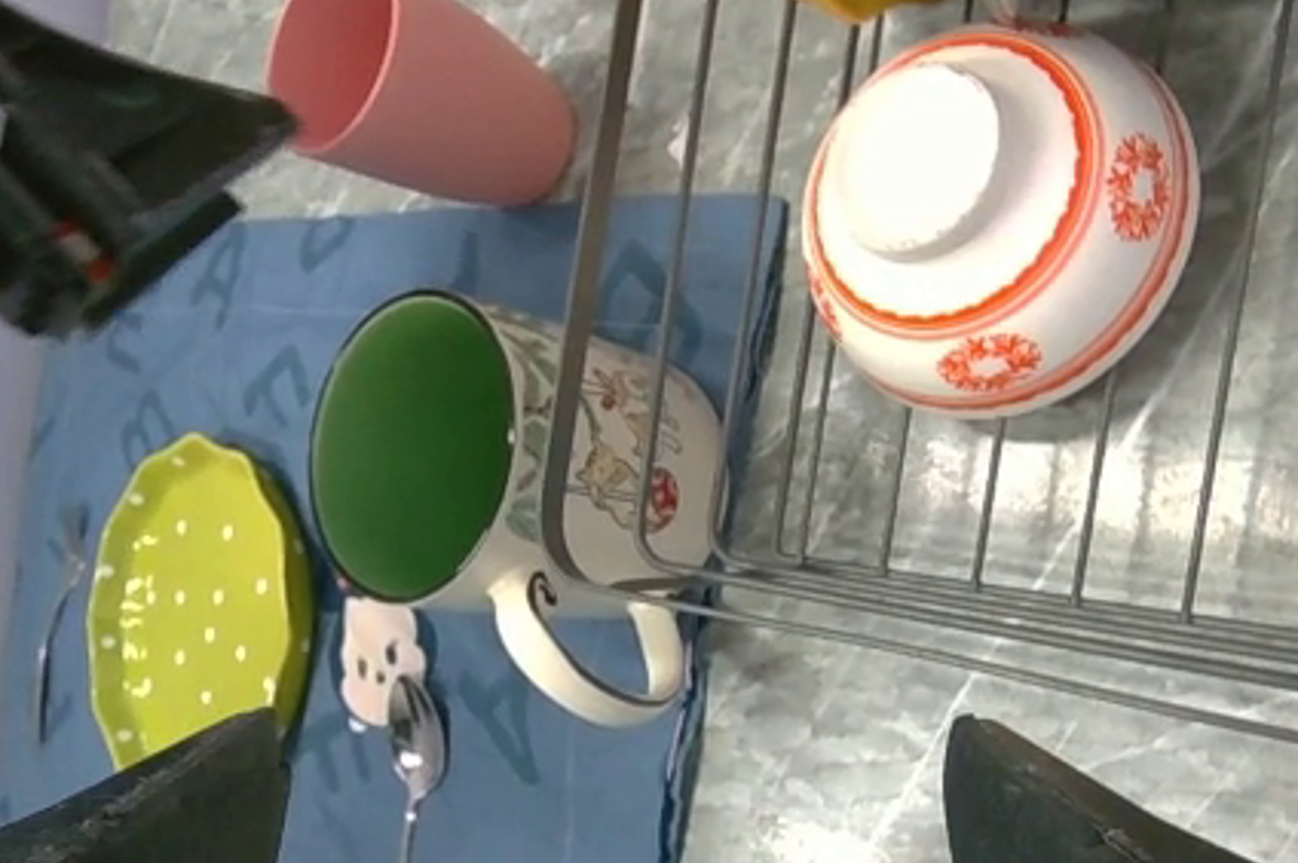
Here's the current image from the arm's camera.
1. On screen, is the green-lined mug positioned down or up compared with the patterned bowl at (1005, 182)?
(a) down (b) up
(a) down
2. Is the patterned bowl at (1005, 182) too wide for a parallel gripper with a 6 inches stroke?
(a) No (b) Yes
(a) No
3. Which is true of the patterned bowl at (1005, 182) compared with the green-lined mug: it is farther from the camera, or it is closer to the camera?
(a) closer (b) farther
(a) closer
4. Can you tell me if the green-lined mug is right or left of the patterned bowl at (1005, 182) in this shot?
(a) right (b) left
(b) left
